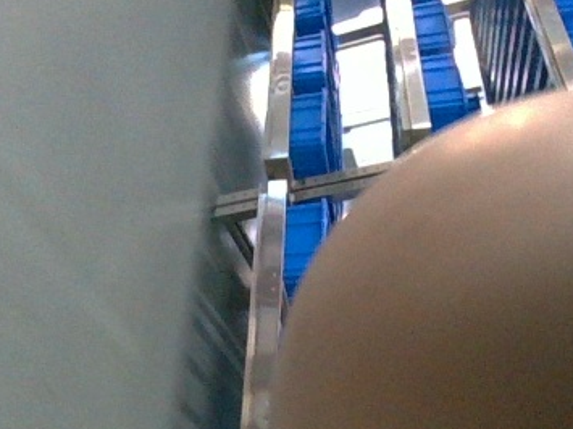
<question>Distance from camera to the spot at pixel column 446, row 231: does it exceed 11 cm? Return a boolean.</question>
<answer>False</answer>
<question>How far does the camera sit from the spot at pixel column 459, row 413, in cm?</question>
<answer>Approximately 6.0 cm.</answer>
<question>what is distance of the spot at pixel column 370, row 281 to the camera
(Unit: cm)</question>
<answer>Approximately 7.2 cm.</answer>
<question>How much distance separates the camera from the spot at pixel column 441, row 368, in cm?</question>
<answer>Approximately 6.2 cm.</answer>
<question>How much is the distance from the spot at pixel column 459, row 413 to the spot at pixel column 531, row 260, in cm?</question>
<answer>Approximately 1.7 cm.</answer>
<question>Estimate how far from the lens the spot at pixel column 531, row 260 is. (Unit: cm)</question>
<answer>Approximately 6.3 cm.</answer>
<question>What depth would a depth sensor at the camera report for the spot at pixel column 404, row 184, in cm?</question>
<answer>Approximately 8.0 cm.</answer>
